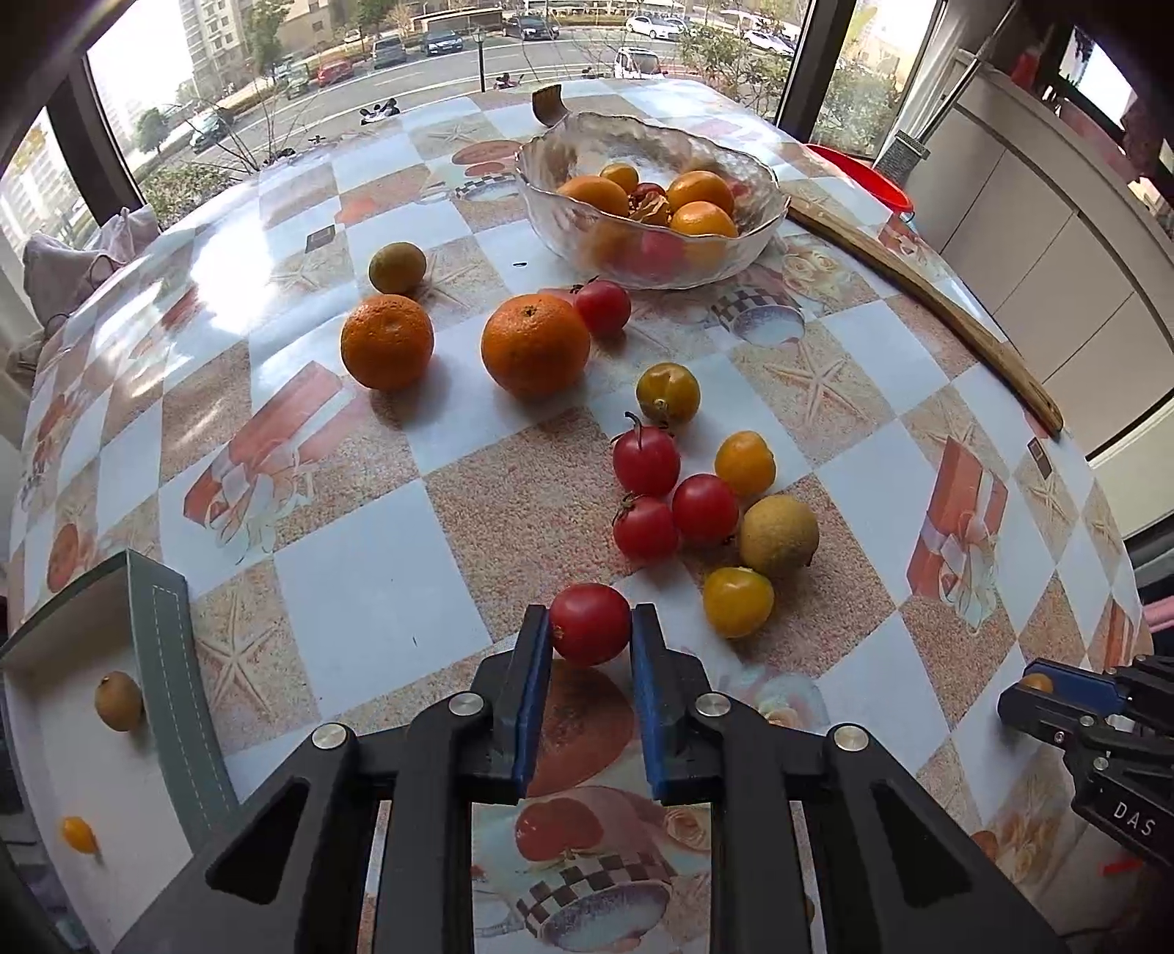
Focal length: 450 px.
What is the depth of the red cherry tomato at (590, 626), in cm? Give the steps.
True size ≈ 2.2 cm
Endpoints: (587, 583), (593, 665)
Size in the image = √((593 − 587)² + (665 − 583)²) = 82 px
Depth = focal length × true size ÷ size in the image = 450 × 2.2 ÷ 82 = 12.1 cm
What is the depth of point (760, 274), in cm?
20.4
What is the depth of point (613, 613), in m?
0.115
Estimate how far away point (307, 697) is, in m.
0.120
